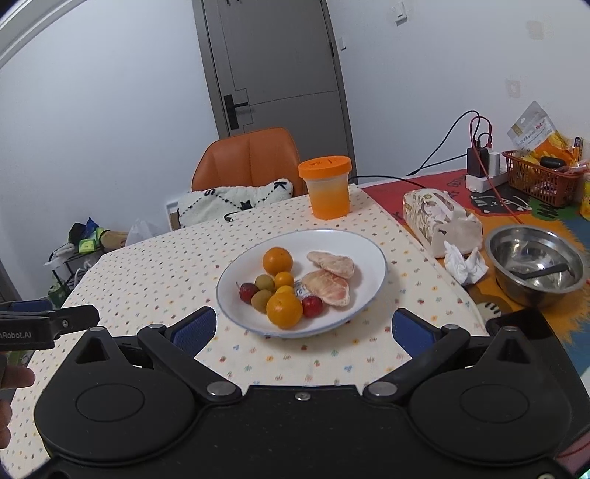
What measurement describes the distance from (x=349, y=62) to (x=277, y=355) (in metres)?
1.719

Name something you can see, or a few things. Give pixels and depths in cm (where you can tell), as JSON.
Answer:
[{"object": "white plate", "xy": [365, 246], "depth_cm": 35.1}, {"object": "tissue box", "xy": [439, 221], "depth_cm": 33.4}, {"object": "orange lidded cup", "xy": [328, 188], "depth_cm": 49.7}, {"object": "red basket", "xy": [542, 181]}]

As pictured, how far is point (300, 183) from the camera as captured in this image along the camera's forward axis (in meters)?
0.944

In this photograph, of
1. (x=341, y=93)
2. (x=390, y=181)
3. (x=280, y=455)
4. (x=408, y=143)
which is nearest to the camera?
(x=280, y=455)

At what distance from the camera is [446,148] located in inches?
36.04

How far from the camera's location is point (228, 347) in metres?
0.282

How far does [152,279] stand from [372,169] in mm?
1479

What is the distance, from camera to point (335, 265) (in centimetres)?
32.2

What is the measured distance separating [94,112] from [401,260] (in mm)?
2040

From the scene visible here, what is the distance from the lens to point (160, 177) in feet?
5.402

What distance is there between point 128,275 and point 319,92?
163.5 centimetres

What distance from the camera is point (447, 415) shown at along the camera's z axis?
0.043 meters

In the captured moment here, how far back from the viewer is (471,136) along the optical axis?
1.531 feet

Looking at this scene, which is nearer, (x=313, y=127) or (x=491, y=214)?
(x=491, y=214)

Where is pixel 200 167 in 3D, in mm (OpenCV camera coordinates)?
(-413, -309, 1039)

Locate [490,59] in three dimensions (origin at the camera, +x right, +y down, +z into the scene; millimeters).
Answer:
(546, -534, 525)

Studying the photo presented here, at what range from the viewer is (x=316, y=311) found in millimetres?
291

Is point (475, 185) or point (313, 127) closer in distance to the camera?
point (475, 185)
